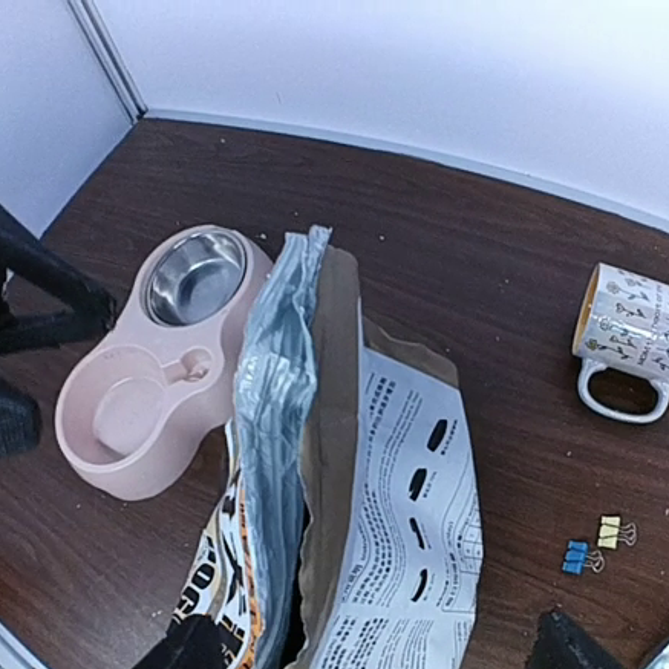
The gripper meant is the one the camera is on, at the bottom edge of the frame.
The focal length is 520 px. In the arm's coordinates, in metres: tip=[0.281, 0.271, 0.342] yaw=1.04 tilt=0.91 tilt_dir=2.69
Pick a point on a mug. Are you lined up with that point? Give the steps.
Mug: at (642, 328)
Spot straight below the gripper: (412, 626)
Offset right in the picture ≈ 0.198 m
Offset up in the picture ≈ 0.209 m
Picture right, in the arm's axes = (cos(yaw), sin(yaw)) = (cos(1.04), sin(1.04)) = (0.506, 0.862)
Picture up, in the arm's axes = (-sin(yaw), cos(yaw)) = (-0.862, 0.506)
Move = offset right * picture right + offset up * picture up = 0.198 * (0.506, 0.862) + 0.209 * (-0.862, 0.506) = (-0.080, 0.276) m
Goal = tip + move = (0.281, 0.271) + (-0.080, 0.276) = (0.201, 0.547) m
Distance to move = sqrt((-0.080)^2 + 0.276^2) = 0.287 m
Lined up (within 0.02 m)? 0.287 >= 0.02, so no
